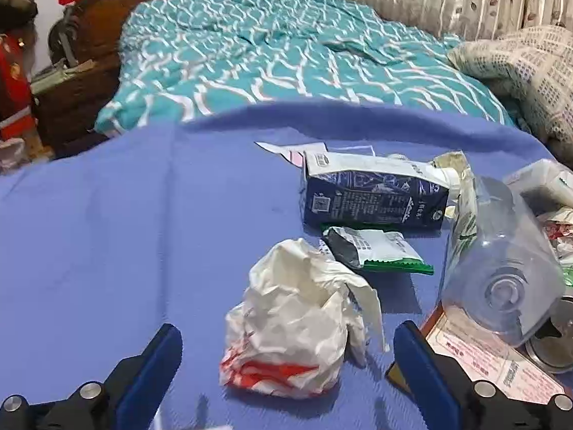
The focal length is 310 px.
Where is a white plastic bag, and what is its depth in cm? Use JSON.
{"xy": [294, 322], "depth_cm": 11.9}
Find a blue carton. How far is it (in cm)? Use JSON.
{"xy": [344, 188], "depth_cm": 21.3}
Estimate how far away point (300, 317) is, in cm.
12.0
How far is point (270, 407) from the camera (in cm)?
14.2
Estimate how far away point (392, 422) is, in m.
0.137
